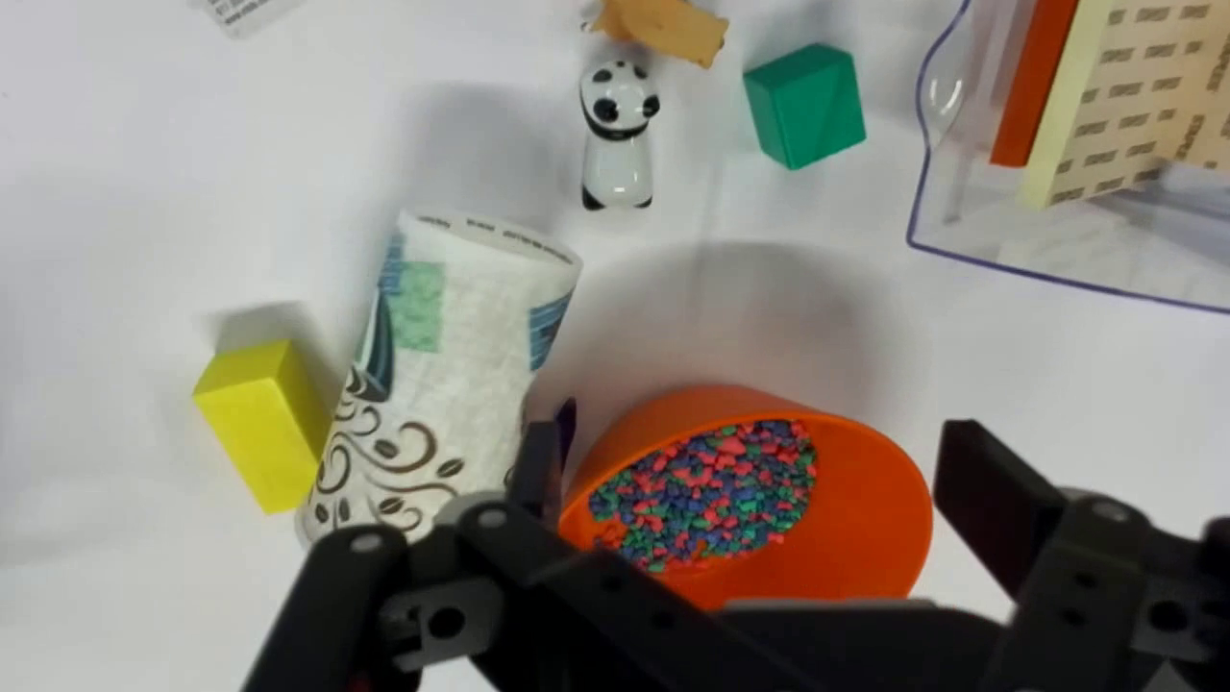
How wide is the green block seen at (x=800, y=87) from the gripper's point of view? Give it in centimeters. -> Approximately 3.6 cm.
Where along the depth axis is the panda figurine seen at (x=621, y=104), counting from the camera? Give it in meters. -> I'd say 0.233 m.
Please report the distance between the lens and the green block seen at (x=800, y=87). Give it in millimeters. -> 235 mm or so.
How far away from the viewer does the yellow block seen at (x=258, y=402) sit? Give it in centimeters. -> It's roughly 25.4 cm from the lens.
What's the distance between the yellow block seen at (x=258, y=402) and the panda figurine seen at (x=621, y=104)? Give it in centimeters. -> About 16.6 cm apart.
